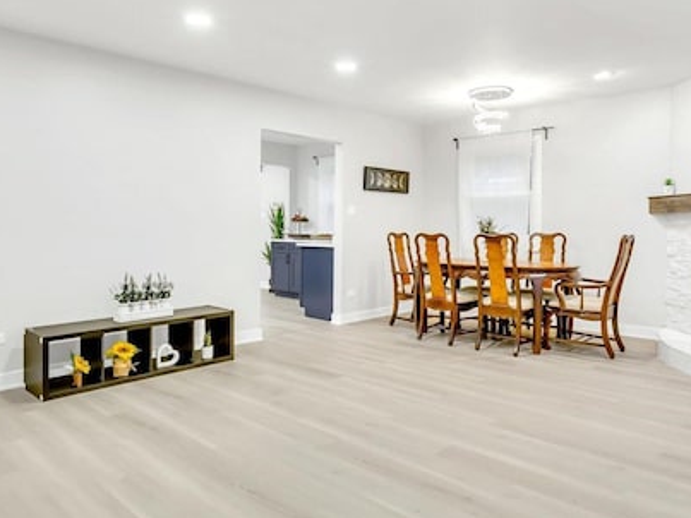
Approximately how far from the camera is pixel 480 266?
5067 mm

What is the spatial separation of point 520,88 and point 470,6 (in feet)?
7.51

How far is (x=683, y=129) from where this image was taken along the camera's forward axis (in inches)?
202

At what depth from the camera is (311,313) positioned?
6.79 metres

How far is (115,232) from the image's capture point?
13.9 ft

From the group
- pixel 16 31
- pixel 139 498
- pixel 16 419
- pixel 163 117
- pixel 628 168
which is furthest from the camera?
pixel 628 168

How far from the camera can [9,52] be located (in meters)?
3.66

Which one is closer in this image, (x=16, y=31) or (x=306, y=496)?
(x=306, y=496)

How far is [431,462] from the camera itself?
258 centimetres

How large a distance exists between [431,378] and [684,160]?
11.2ft

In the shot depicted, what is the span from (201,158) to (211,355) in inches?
70.8

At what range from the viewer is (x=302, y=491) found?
2.29 metres

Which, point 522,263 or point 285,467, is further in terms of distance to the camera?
point 522,263

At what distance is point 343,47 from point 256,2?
998mm

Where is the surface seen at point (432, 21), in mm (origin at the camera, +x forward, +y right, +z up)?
(3572, 599, 1637)

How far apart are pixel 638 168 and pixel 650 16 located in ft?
7.78

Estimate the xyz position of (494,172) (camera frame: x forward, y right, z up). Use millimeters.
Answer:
(6637, 1887, 1103)

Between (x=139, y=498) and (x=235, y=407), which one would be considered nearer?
(x=139, y=498)

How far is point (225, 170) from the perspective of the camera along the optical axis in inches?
196

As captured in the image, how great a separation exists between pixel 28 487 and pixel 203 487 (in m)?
0.77

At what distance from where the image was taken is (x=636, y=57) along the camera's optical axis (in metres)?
4.39

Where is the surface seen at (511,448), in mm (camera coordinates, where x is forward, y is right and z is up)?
(2745, 860, -981)

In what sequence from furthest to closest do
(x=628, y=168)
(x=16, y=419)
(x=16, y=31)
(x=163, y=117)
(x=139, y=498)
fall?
(x=628, y=168) > (x=163, y=117) > (x=16, y=31) > (x=16, y=419) > (x=139, y=498)
